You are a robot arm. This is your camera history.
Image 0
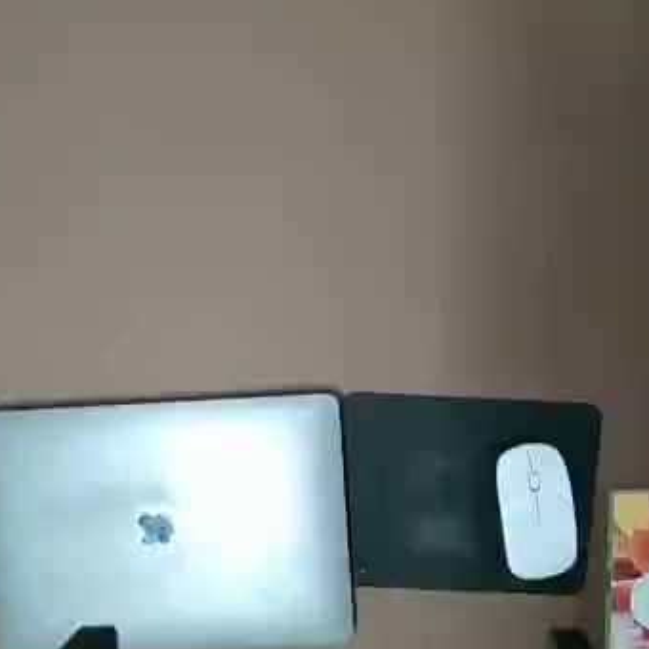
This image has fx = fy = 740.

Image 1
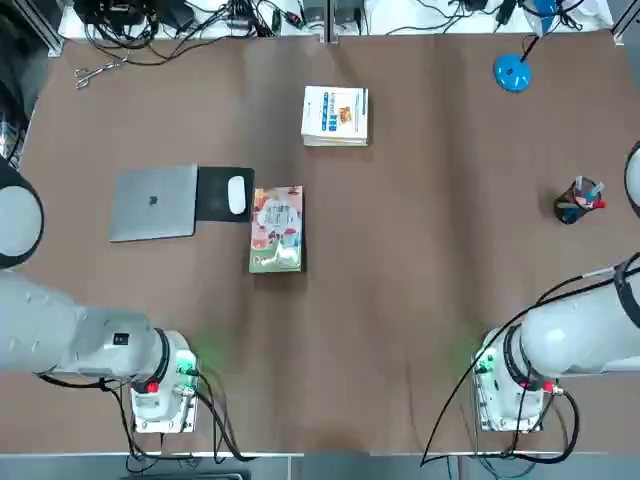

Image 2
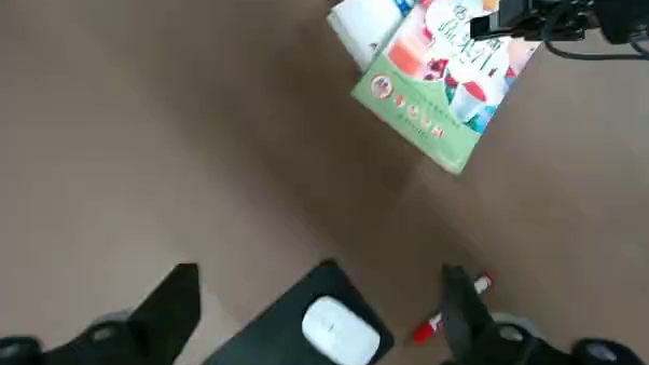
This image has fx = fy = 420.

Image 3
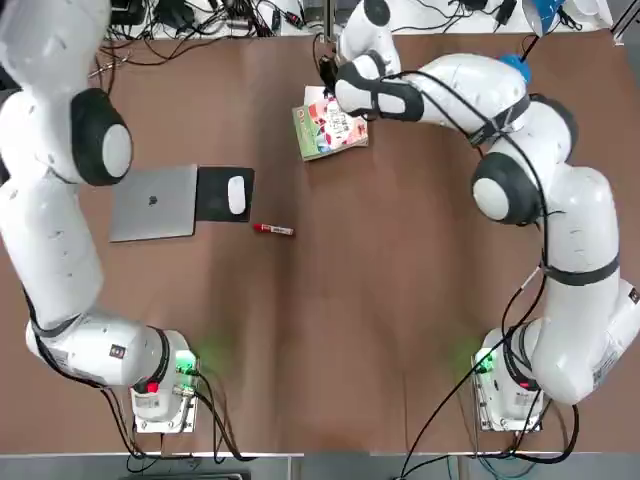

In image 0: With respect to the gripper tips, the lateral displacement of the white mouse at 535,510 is 125 millimeters to the right.
